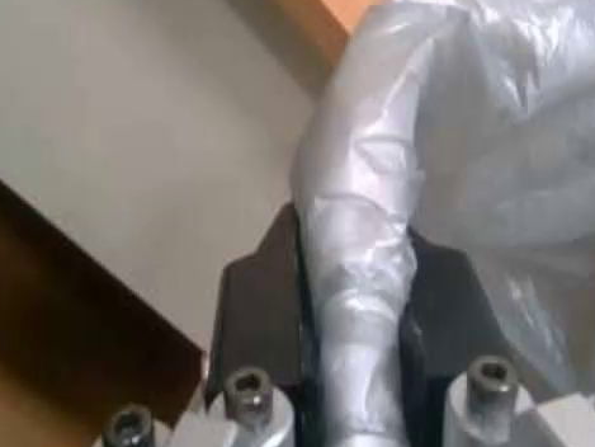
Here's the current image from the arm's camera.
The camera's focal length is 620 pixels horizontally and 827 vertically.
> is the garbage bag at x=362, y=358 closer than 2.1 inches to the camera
Nope
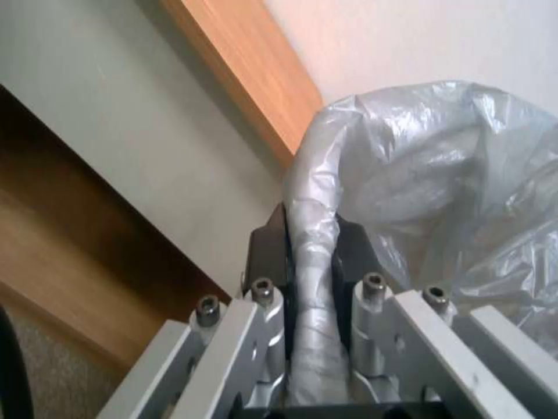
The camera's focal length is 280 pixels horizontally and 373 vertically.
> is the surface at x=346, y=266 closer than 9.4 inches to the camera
Yep
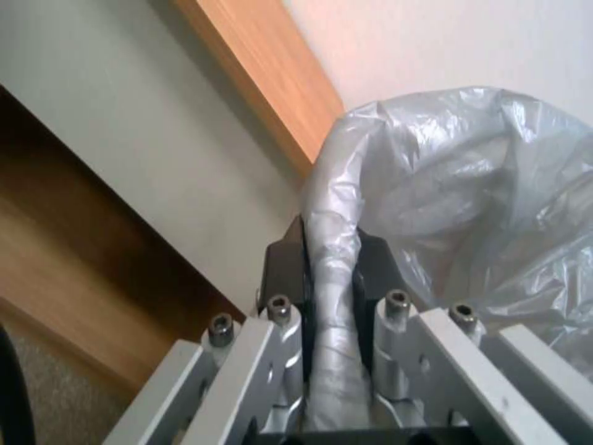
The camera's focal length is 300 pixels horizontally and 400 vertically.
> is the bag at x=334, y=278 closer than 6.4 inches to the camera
Yep
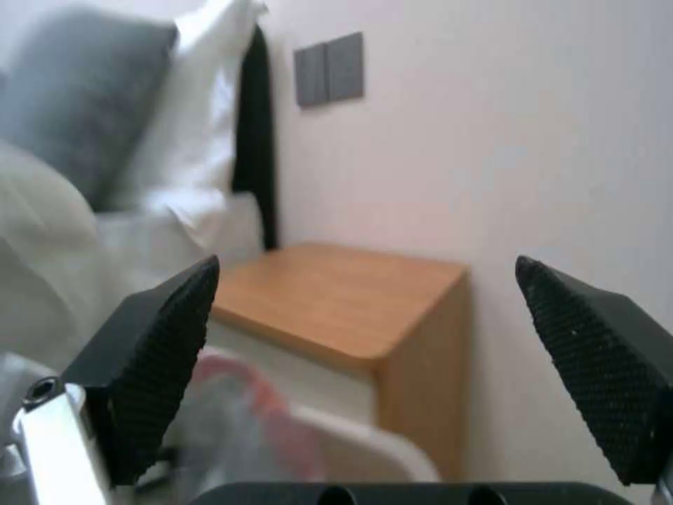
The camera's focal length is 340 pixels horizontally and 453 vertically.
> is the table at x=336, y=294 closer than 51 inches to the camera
Yep
